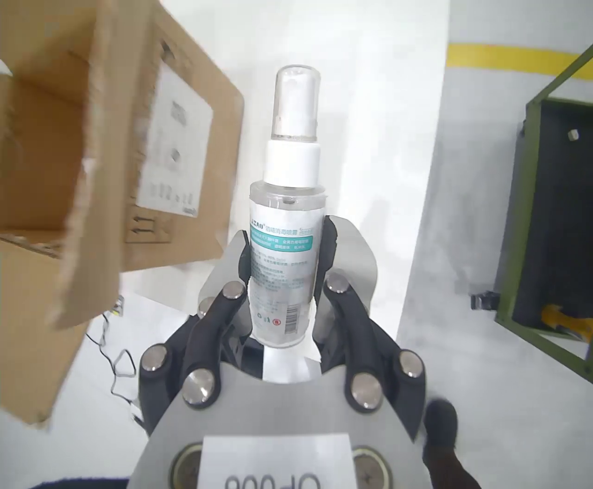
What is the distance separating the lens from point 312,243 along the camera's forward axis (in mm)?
110

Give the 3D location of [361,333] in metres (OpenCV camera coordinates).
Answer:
(0.023, 0.031, 0.070)

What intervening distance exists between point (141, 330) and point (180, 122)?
1351 millimetres

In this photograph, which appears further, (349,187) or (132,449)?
(132,449)

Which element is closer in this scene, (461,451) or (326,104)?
(326,104)

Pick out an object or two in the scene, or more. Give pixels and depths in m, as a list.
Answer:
- spray bottle (287, 231): 0.103 m

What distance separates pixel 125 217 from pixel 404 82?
0.32 metres

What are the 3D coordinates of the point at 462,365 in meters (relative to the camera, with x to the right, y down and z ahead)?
(0.604, 0.447, 0.726)

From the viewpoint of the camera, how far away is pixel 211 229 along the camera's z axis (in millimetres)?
283

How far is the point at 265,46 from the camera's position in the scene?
1.006 ft

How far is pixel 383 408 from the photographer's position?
0.06 meters

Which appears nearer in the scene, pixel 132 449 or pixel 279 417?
pixel 279 417

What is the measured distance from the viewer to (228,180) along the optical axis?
0.30m

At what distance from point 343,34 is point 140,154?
291 millimetres

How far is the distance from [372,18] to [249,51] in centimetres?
17.3

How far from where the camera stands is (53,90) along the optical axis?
0.970 feet

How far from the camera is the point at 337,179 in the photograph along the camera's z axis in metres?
0.27

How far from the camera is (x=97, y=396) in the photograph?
128.3 cm
